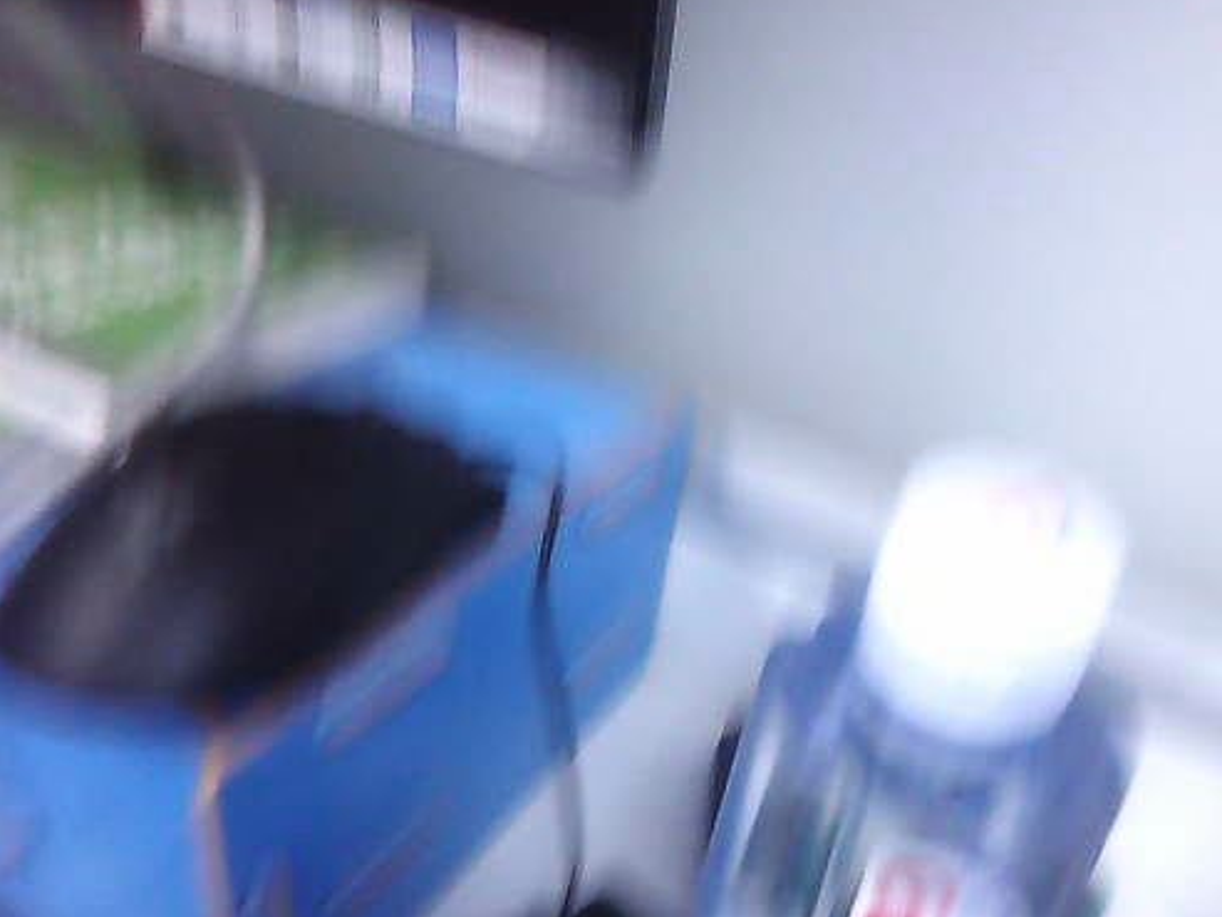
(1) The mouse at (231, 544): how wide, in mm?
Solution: 71 millimetres.
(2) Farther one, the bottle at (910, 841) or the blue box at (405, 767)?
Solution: The blue box.
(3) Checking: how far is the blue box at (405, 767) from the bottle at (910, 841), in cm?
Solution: 17.4 centimetres.
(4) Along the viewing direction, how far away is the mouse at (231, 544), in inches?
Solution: 9.6 inches.
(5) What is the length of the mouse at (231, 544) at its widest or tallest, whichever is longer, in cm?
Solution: 10.0 centimetres.
